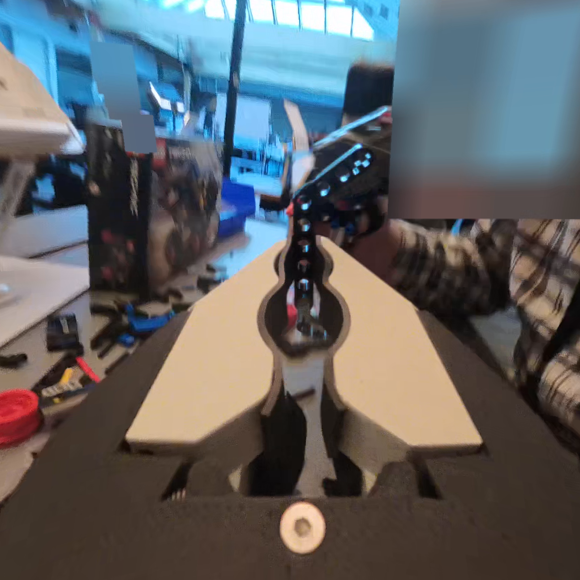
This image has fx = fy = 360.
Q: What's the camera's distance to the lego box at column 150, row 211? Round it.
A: Maybe 0.41 metres.
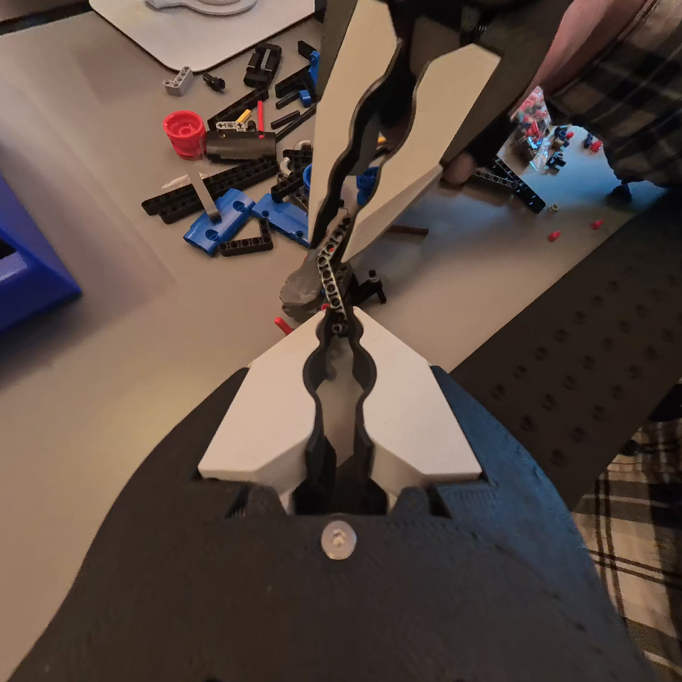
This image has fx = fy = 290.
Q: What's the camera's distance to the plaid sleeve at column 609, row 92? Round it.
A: Maybe 0.18 metres.
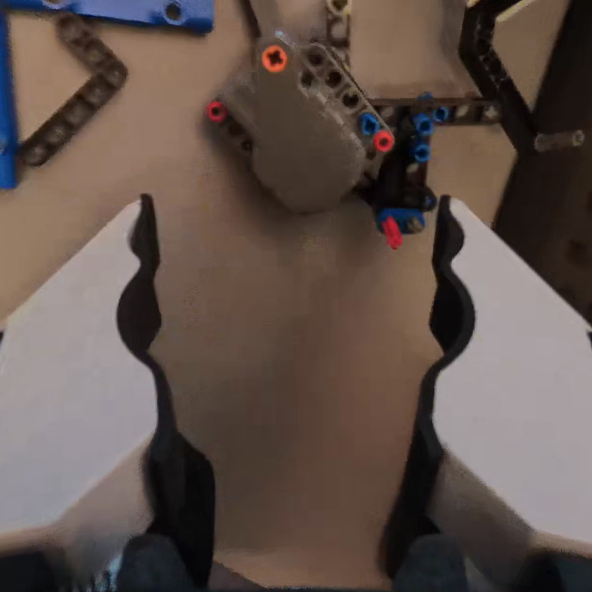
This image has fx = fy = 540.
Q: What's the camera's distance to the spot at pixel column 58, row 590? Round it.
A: Maybe 0.07 metres.
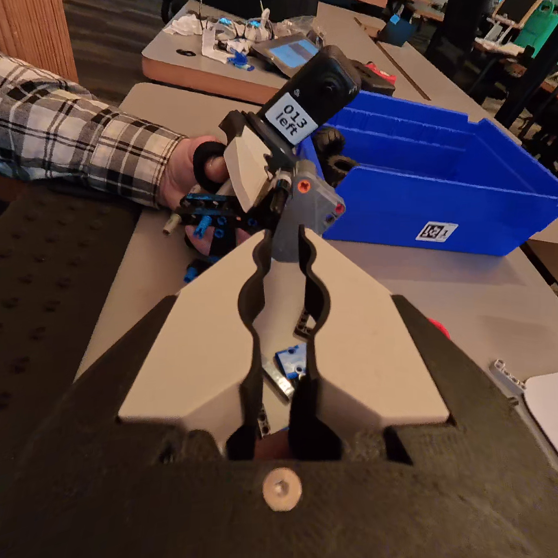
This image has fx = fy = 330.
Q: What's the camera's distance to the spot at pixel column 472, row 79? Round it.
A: Maybe 2.13 metres.
